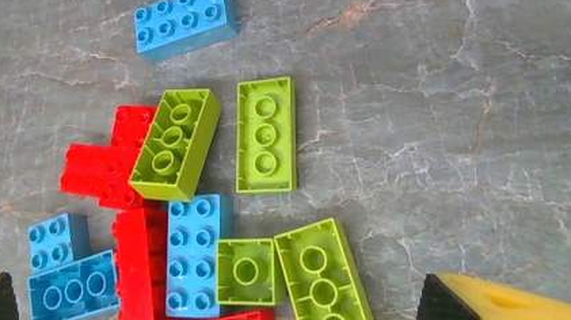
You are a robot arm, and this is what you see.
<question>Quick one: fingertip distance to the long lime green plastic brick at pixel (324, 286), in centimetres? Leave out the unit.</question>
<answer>18.0</answer>
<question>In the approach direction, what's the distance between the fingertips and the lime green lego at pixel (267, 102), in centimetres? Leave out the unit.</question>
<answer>20.4</answer>
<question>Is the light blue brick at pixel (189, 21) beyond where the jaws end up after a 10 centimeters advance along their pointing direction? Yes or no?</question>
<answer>Yes</answer>
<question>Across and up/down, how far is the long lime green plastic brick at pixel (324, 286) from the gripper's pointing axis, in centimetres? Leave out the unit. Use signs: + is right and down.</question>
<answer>(5.3, 12.1)</answer>
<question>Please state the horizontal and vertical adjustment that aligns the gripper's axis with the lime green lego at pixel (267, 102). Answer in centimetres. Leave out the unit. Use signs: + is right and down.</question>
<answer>(3.0, 6.2)</answer>
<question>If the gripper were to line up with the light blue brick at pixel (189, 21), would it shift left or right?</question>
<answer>left</answer>
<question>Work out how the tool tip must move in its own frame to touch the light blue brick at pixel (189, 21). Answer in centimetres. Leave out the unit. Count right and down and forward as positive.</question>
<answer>(-1.6, 2.9, 25.0)</answer>
